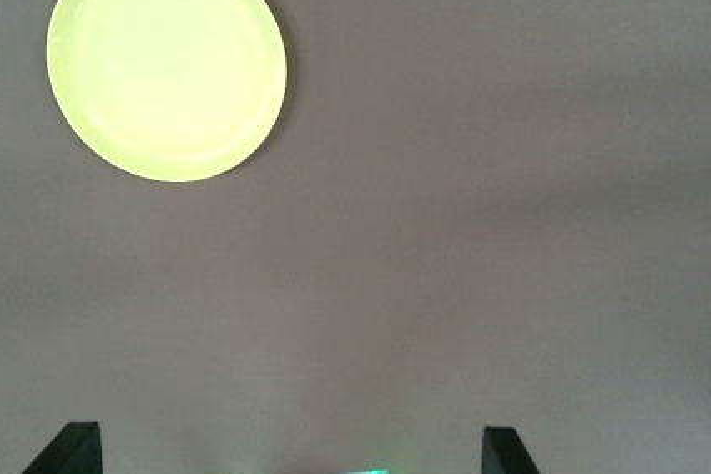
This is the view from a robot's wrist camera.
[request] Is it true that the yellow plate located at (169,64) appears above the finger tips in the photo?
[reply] yes
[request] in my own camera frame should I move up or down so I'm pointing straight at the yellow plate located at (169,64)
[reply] up
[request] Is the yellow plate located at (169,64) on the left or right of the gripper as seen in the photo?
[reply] left
